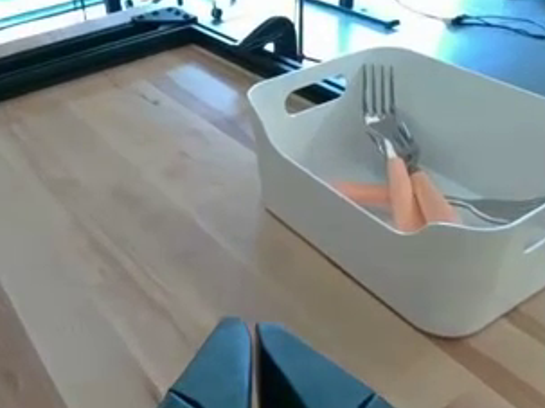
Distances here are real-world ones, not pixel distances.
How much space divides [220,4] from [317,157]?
3241 millimetres

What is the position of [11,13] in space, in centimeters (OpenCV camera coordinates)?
(-152.7, -111.5, 333.4)

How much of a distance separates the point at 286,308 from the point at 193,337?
0.187ft

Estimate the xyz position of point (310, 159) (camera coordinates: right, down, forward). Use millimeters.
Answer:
(26, -32, 439)

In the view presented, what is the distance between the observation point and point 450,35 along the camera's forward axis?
311.4 centimetres

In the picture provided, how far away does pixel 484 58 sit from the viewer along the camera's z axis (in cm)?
285.9

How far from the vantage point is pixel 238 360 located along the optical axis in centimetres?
8.3

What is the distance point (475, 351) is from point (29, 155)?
386 mm

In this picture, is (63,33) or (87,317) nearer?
(87,317)

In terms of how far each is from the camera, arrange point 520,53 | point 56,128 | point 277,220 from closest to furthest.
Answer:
point 277,220
point 56,128
point 520,53

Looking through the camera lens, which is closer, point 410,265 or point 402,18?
point 410,265

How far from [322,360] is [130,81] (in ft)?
1.888

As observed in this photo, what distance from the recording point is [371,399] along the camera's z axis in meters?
0.073

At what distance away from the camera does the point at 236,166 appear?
0.470 m

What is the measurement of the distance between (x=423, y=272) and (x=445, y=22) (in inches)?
126.98

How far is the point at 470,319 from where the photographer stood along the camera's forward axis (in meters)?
0.312

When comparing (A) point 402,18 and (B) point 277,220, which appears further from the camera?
(A) point 402,18

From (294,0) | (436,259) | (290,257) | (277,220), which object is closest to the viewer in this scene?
(436,259)

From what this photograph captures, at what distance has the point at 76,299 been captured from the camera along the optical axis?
34.8 cm

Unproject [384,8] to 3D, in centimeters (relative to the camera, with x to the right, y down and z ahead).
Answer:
(61.4, -110.0, 346.0)

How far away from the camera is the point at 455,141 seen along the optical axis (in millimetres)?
422

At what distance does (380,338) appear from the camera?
32.1 cm

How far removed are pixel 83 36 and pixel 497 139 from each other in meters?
0.494
